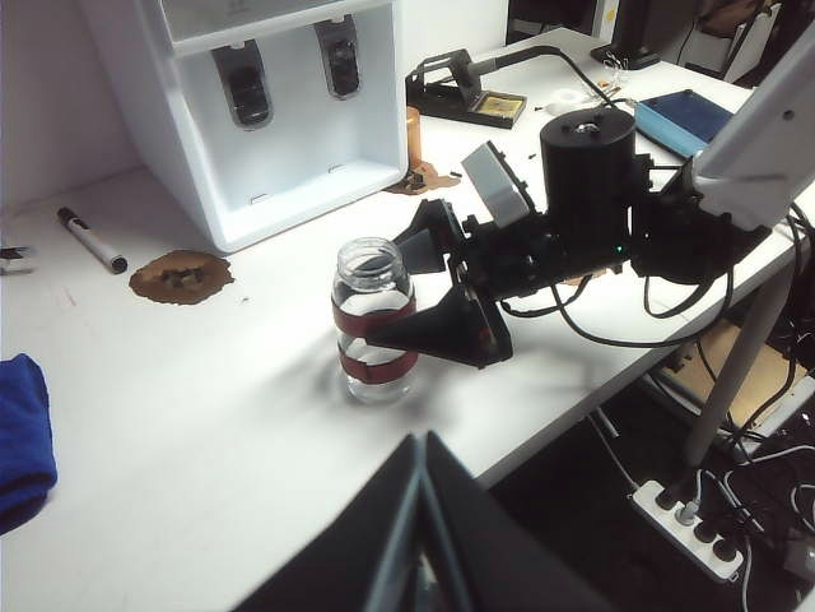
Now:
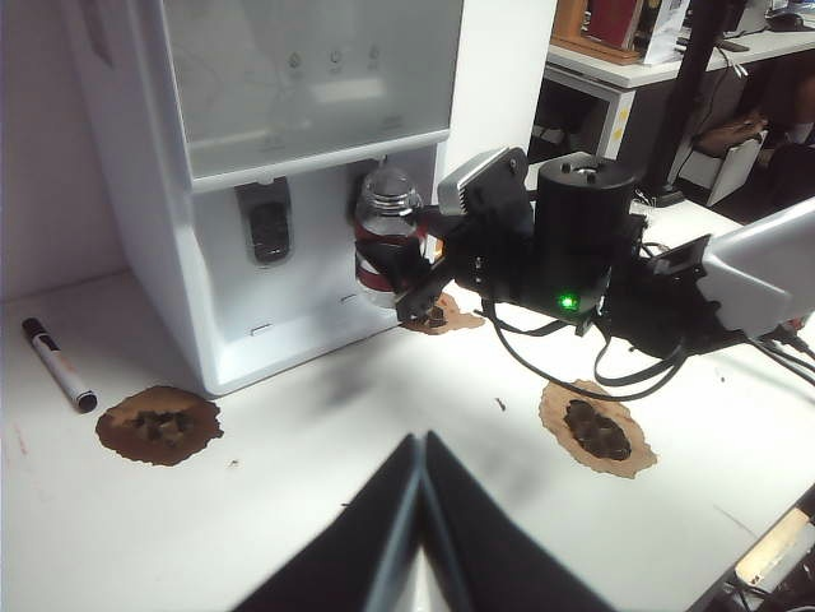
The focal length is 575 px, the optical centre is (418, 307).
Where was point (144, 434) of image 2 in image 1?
[169, 285]
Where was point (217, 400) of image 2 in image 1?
[227, 257]
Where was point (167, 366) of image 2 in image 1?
[183, 235]
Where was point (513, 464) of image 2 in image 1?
hidden
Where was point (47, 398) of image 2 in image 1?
[86, 265]
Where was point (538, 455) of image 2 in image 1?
hidden
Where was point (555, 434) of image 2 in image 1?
hidden
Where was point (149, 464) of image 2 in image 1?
[175, 305]
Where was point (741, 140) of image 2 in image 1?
[751, 16]
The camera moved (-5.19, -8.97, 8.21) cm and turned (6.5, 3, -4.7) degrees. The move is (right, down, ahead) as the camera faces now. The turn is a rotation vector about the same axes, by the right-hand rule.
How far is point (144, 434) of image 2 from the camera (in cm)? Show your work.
Match in image 1: (169, 285)
Lens distortion: small
Corrected for the turn = (169, 285) rotated by (-6.5, -3, 4.7) degrees = (132, 328)
Disparity in y = 328 - 434 = -106 px
Pixels from centre = 328 - 307 = 21 px
Depth = (focal length * move down - pixels from centre * move ahead) / disparity = (575 * (-8.97) - 21 * 8.21) / (-106) = (-5157.75 - 172.41) / (-106) = -5330.16 / (-106) = 50.3 cm
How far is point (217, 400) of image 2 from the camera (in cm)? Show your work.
Match in image 1: (227, 257)
Lens distortion: small
Corrected for the turn = (227, 257) rotated by (-6.5, -3, 4.7) degrees = (196, 305)
Disparity in y = 305 - 400 = -95 px
Pixels from centre = 305 - 307 = -2 px
Depth = (focal length * move down - pixels from centre * move ahead) / disparity = (575 * (-8.97) - (-2) * 8.21) / (-95) = (-5157.75 - (-16.42)) / (-95) = -5141.33 / (-95) = 54.1 cm
